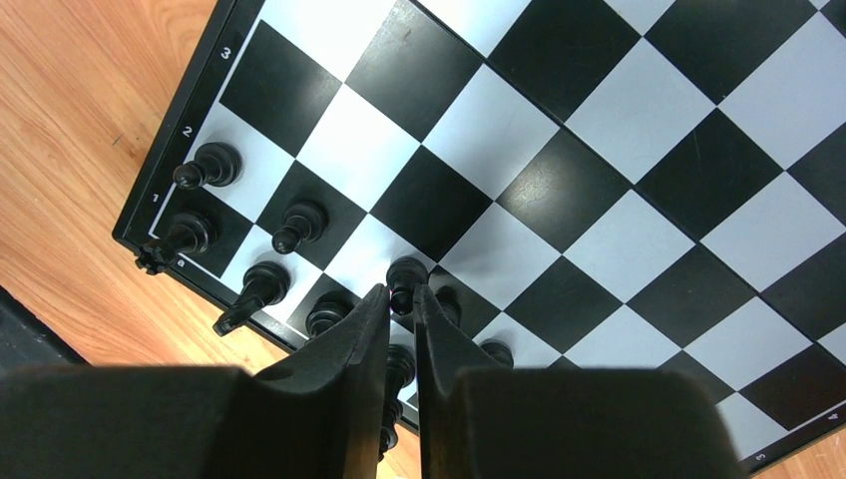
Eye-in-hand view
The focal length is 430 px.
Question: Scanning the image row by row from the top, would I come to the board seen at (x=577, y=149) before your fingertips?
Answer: Yes

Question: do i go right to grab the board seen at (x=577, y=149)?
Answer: Yes

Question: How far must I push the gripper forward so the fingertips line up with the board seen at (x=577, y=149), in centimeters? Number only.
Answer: 3

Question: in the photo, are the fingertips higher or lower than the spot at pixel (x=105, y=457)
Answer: Higher

